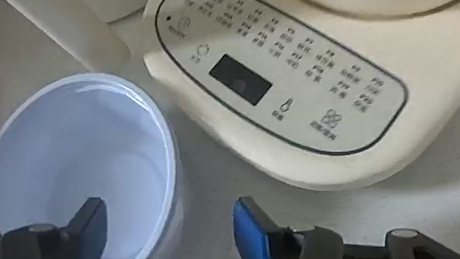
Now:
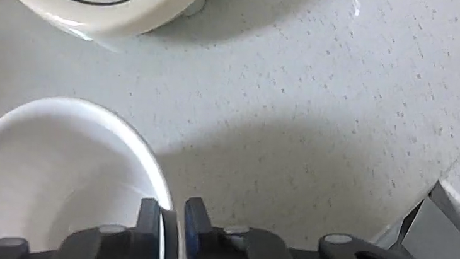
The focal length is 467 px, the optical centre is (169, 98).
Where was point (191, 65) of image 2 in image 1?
[390, 216]
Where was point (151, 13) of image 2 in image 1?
[378, 173]
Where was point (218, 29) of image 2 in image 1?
[419, 178]
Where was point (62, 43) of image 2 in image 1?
[225, 162]
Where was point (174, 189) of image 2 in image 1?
out of view
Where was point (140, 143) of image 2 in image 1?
out of view
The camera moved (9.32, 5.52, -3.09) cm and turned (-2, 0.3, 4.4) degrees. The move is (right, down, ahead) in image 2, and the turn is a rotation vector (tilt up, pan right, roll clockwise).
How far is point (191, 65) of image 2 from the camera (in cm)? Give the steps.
In image 1: (390, 216)
Lens distortion: too large to triangulate
Estimated depth ~ 22.5 cm
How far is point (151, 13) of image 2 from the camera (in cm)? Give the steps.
In image 1: (378, 173)
Lens distortion: too large to triangulate
Estimated depth ~ 20.5 cm
